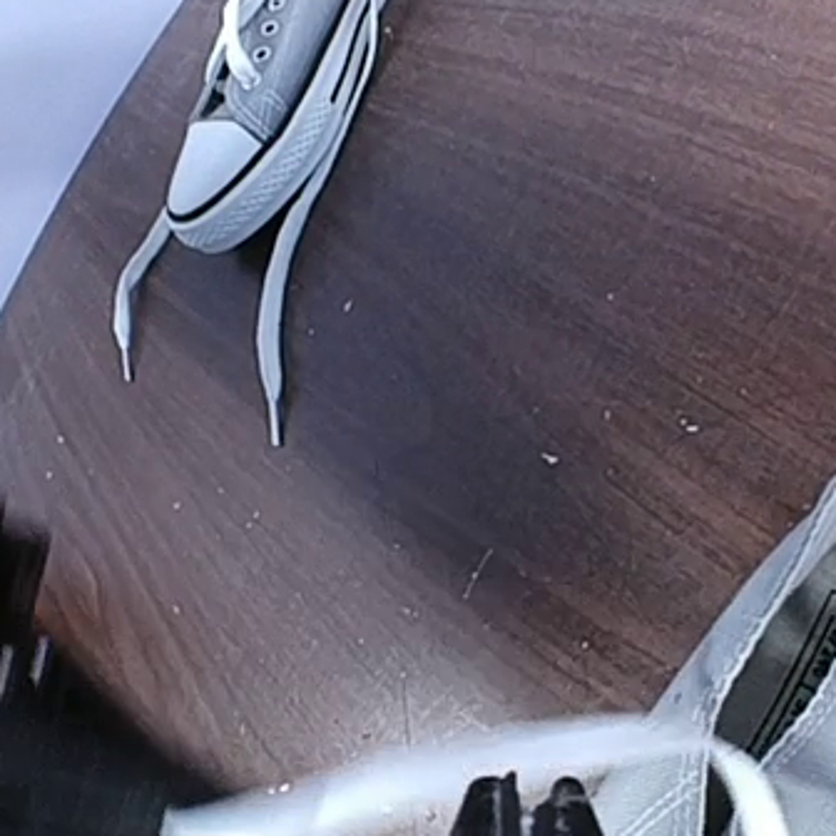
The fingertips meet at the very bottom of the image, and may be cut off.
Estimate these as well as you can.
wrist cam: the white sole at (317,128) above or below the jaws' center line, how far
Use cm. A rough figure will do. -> 4 centimeters up
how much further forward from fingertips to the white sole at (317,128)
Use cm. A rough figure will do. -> Roughly 32 centimeters
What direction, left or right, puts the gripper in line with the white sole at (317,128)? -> Left
